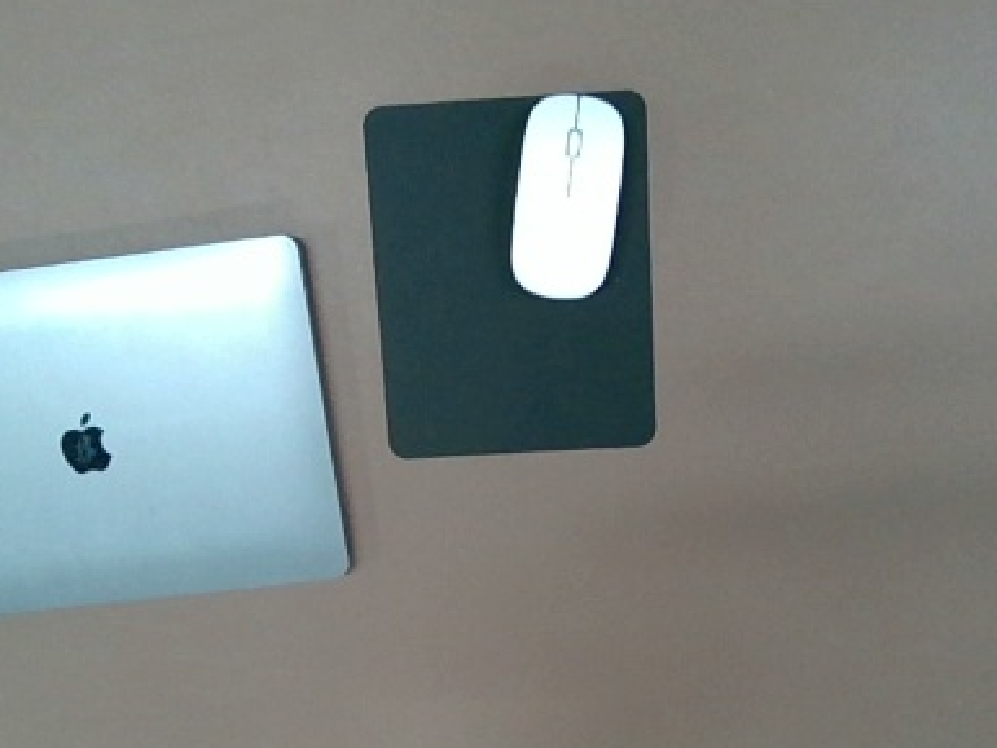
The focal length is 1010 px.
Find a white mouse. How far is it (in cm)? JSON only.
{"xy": [571, 161], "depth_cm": 56.0}
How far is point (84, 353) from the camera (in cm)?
60.7
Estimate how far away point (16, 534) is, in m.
0.63
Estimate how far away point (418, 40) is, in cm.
57.3
